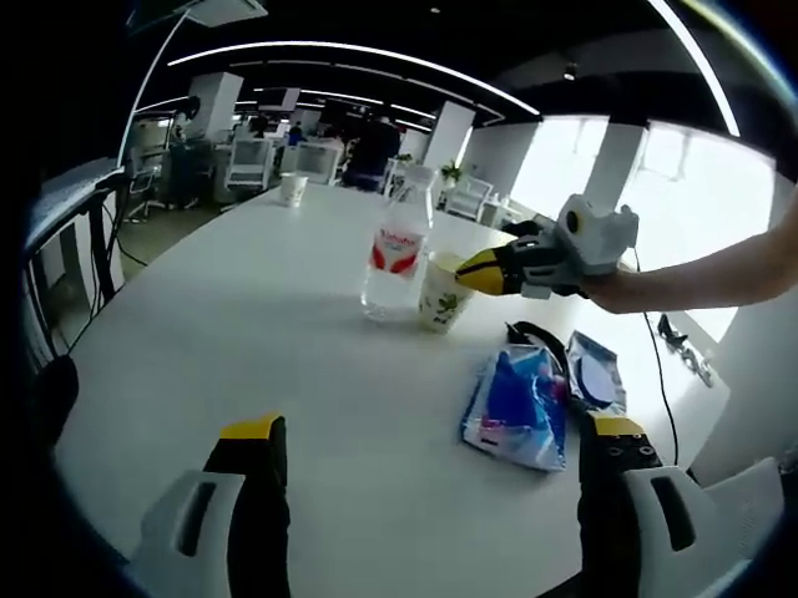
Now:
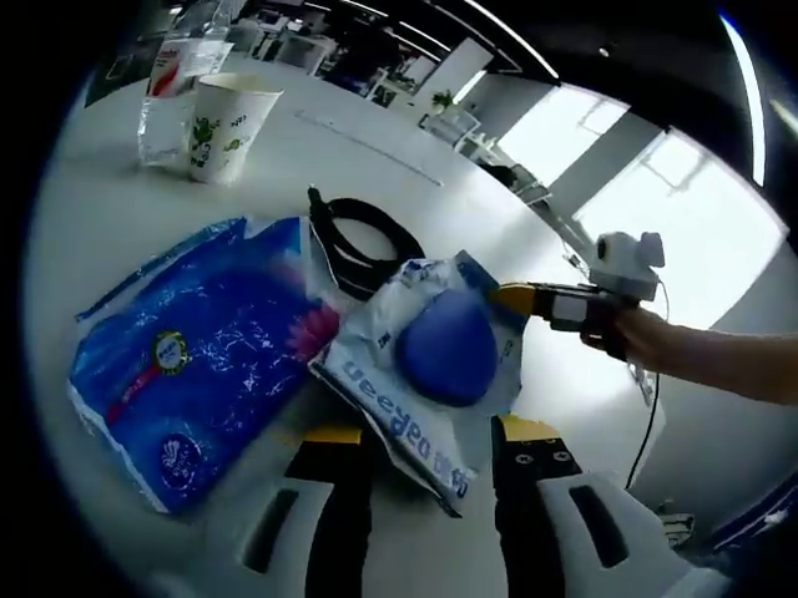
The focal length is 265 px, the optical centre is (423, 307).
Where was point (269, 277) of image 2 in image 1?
[539, 376]
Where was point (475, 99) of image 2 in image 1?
[474, 159]
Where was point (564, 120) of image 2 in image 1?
[559, 153]
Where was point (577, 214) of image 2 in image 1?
hidden
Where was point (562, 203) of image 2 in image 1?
hidden
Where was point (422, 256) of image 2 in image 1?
[560, 343]
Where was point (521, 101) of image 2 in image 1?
[516, 148]
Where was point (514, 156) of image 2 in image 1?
[530, 206]
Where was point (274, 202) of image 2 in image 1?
[486, 336]
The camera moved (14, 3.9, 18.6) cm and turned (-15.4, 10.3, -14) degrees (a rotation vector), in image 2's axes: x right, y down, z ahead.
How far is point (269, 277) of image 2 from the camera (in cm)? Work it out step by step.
In image 1: (539, 376)
Lens distortion: too large to triangulate
Depth by eye ≈ 11.2 cm
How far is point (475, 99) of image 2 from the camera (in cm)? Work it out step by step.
In image 1: (474, 159)
Lens distortion: too large to triangulate
Depth by eye ≈ 407.4 cm
